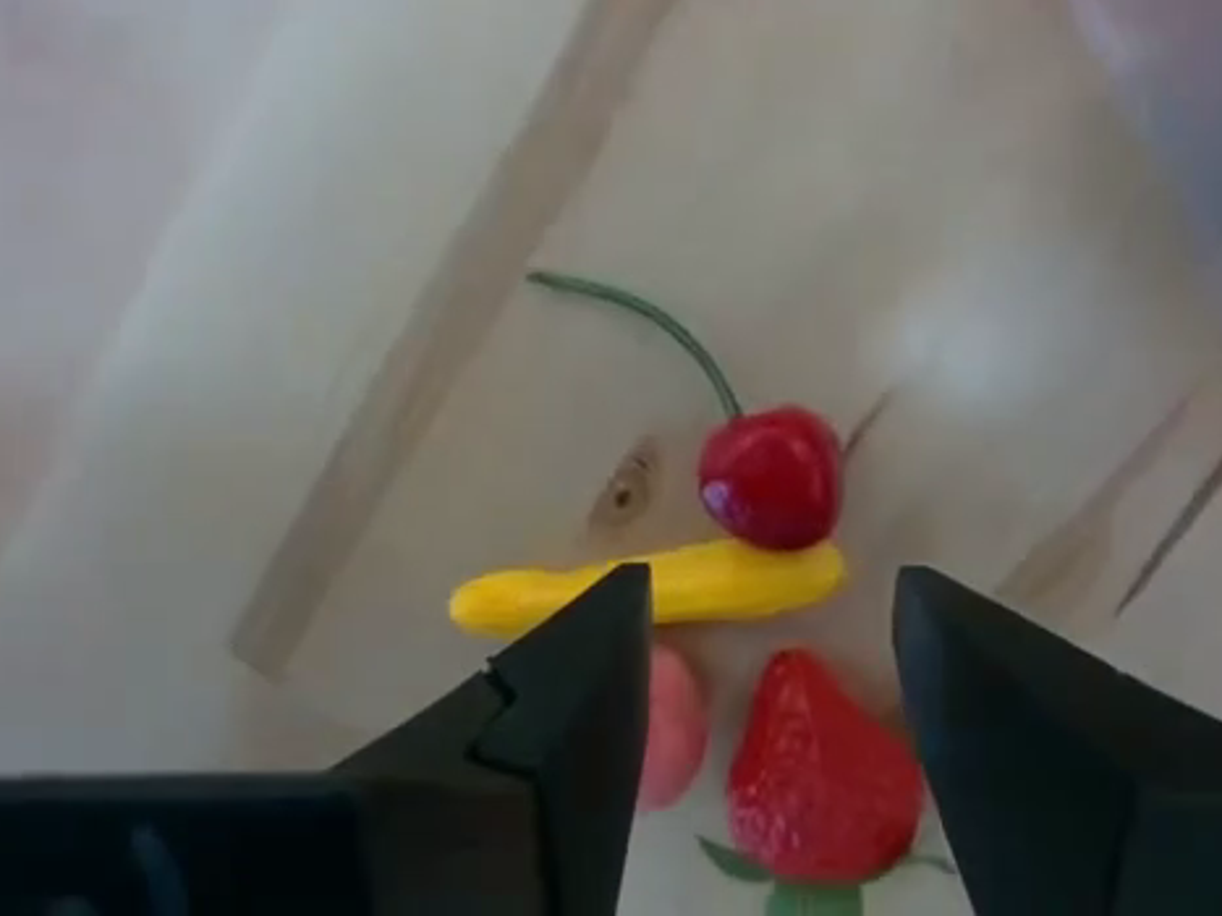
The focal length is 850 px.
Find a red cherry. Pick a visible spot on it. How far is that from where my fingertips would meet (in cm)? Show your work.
Where the fingertips would meet: pixel (776, 601), depth: about 11.0 cm
Red cherry: pixel (770, 469), depth: about 13.1 cm
Ahead = object depth - fingertip depth = 13.1 - 11.0 = 2.1 cm
Right of the fingertips: about 0.1 cm
Down from the fingertips: about -1.7 cm
Straight-line distance = sqrt(ahead^2 + right^2 + down^2) = sqrt(2.1^2 + 0.1^2 + (-1.7)^2) = 2.7 cm
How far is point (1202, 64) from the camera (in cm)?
13.0
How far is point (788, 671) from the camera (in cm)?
14.5
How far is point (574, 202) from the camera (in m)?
0.14
